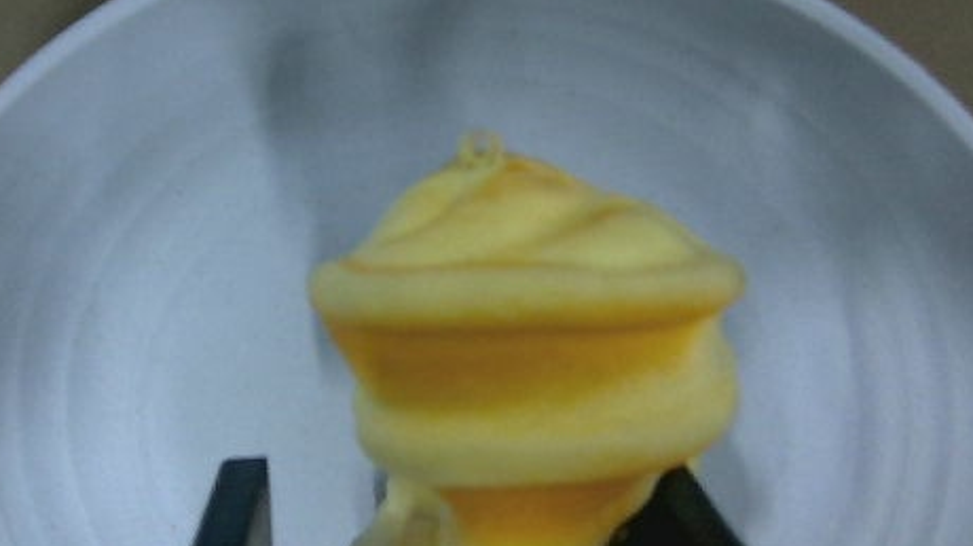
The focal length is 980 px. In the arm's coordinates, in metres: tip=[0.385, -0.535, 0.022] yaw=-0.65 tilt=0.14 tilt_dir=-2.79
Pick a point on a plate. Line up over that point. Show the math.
Plate: pixel (92, 331)
Where the gripper would land: (449, 506)
Error right in the picture ≈ -0.065 m
Error up in the picture ≈ 0.022 m
Picture right, in the arm's axes = (cos(yaw), sin(yaw)) = (cos(-0.65), sin(-0.65)) = (0.796, -0.605)
Picture up, in the arm's axes = (-sin(yaw), cos(yaw)) = (0.605, 0.796)
Move = error right × picture right + error up × picture up = -0.065 × (0.796, -0.605) + 0.022 × (0.605, 0.796) = (-0.038, 0.057) m
Goal = tip + move = (0.385, -0.535) + (-0.038, 0.057) = (0.347, -0.478) m
Length of the move = √((-0.038)² + 0.057²) = 0.069 m
Already lined up (within 0.02 m)? 0.069 ≥ 0.02, so no
